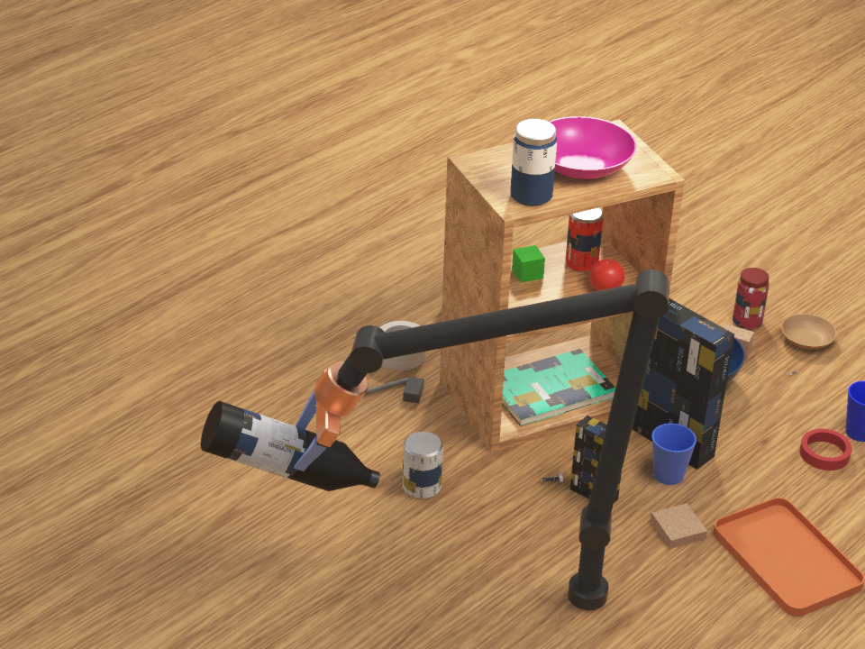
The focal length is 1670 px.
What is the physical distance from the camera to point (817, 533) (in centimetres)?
308.4

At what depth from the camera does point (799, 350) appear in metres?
3.557

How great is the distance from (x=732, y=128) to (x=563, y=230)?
68.2 centimetres

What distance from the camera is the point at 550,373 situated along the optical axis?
3.415 metres

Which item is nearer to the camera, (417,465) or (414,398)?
(417,465)

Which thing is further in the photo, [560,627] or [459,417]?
[459,417]

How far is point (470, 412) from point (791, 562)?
69.2 centimetres

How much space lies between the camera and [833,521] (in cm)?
313.1

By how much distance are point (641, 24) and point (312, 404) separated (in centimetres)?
232.3

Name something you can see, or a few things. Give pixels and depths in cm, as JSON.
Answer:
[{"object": "bowl", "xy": [591, 147], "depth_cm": 314.8}, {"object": "box", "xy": [678, 525], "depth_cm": 307.8}]

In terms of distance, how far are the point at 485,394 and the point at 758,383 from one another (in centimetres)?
62.0

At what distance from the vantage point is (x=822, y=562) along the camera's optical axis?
3039mm

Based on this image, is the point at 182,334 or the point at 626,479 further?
the point at 182,334

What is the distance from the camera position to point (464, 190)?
10.121 feet

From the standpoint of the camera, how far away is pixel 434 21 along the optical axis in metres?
4.769

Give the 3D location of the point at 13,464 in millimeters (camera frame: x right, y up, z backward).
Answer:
(-802, -269, -3202)

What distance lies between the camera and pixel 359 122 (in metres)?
4.293

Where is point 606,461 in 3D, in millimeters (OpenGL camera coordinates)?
(286, -226, -2743)
